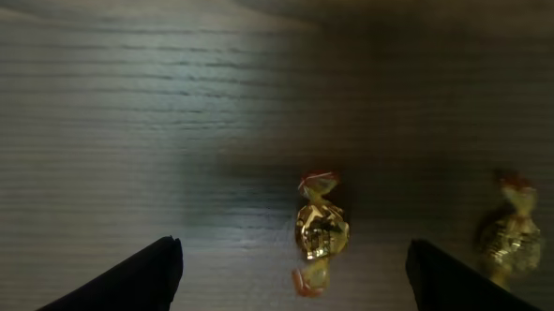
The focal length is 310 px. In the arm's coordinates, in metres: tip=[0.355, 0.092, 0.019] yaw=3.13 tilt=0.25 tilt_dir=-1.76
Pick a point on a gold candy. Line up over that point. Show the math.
Gold candy: pixel (321, 229)
Spot straight below the gripper: (297, 205)
Error right in the image ≈ 0.010 m
Error up in the image ≈ -0.007 m
Image right, in the arm's axes = (cos(yaw), sin(yaw)) = (cos(3.13), sin(3.13)) = (-1.000, 0.012)
Image up, in the arm's axes = (-sin(yaw), cos(yaw)) = (-0.012, -1.000)
Move = error right × image right + error up × image up = 0.010 × (-1.000, 0.012) + (-0.007) × (-0.012, -1.000) = (-0.010, 0.007) m
Target = tip + move = (0.355, 0.092) + (-0.010, 0.007) = (0.345, 0.099) m
Distance to move = √((-0.010)² + 0.007²) = 0.012 m
Lined up already (within 0.02 m)? 0.012 < 0.02, so yes
